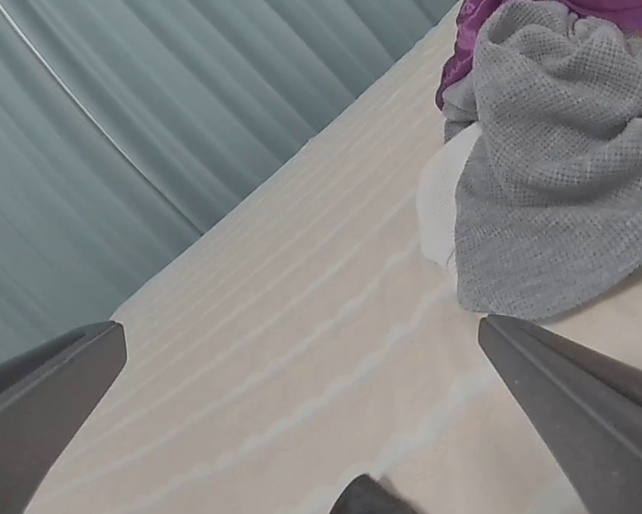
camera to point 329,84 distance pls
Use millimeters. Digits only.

1315

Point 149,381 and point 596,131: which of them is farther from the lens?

point 149,381

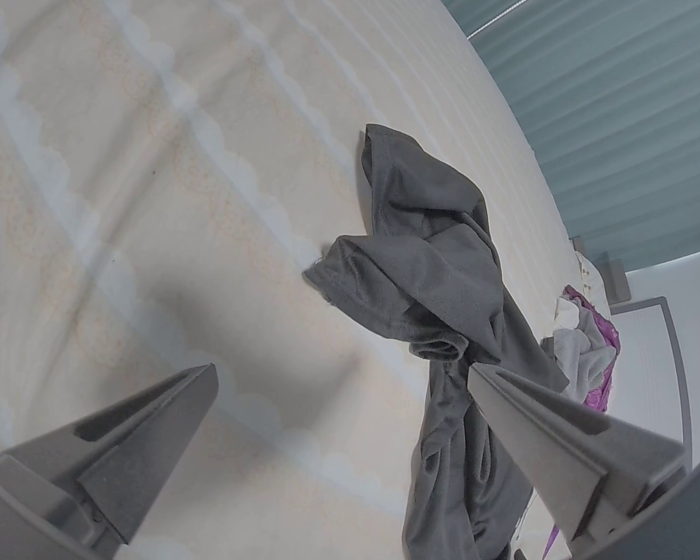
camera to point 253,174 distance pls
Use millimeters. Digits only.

133

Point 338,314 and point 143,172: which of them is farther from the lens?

point 338,314

